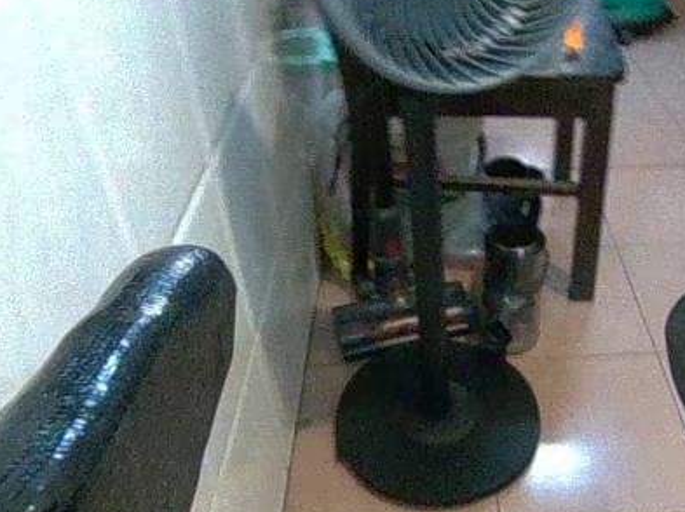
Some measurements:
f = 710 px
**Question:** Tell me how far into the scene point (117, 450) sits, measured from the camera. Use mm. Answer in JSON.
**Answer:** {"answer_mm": 66}

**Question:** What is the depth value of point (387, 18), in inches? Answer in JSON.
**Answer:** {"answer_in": 21.8}

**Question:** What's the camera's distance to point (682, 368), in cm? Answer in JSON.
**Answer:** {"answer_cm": 9.8}

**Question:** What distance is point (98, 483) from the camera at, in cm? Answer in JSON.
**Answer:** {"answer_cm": 6.4}

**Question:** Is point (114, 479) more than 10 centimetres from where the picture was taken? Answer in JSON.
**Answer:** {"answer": false}

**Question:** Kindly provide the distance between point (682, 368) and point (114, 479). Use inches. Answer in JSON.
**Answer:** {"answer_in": 3.0}

